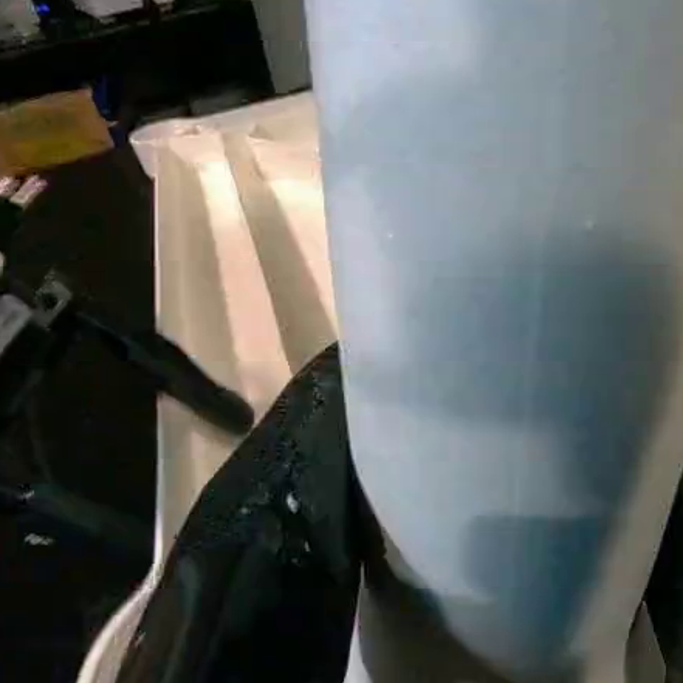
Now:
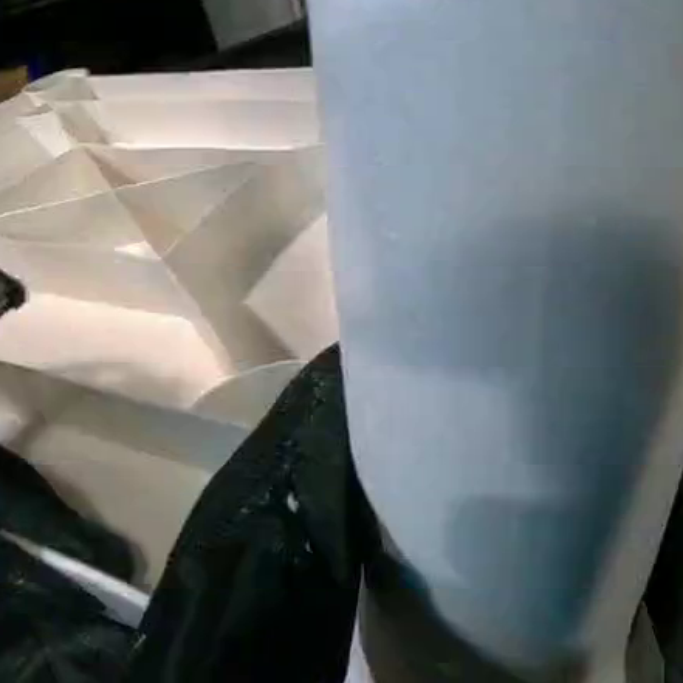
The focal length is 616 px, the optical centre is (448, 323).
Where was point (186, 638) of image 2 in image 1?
on the gripper
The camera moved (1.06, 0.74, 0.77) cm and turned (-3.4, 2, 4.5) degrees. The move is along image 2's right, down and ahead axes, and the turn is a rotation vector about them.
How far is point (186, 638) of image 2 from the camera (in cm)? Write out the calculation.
Same point in image 1: it moves with the camera, so can't triangulate
Estimated depth ≈ 5.1 cm
